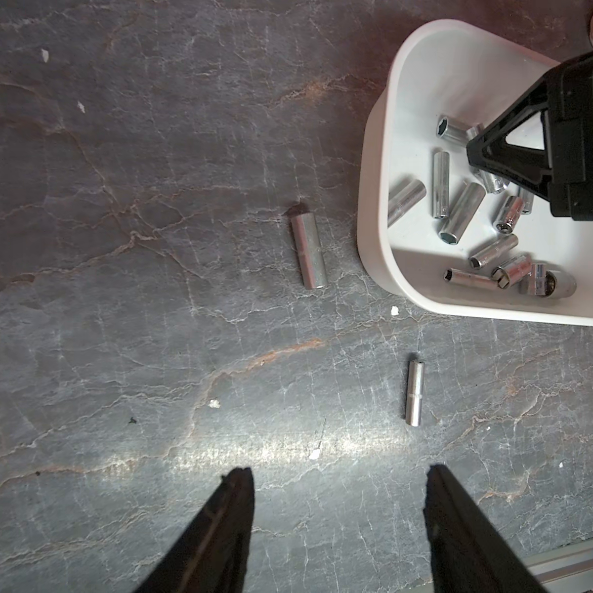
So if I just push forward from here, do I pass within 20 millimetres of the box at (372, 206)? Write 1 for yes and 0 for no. 0
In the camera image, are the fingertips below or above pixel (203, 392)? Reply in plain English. In the camera image, the fingertips are below pixel (203, 392).
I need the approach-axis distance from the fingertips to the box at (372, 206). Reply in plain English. In the pointing direction, the distance still to close between the jaws and the box at (372, 206) is 136 millimetres.
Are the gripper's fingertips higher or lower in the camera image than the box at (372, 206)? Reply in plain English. The gripper's fingertips are lower in the camera image.
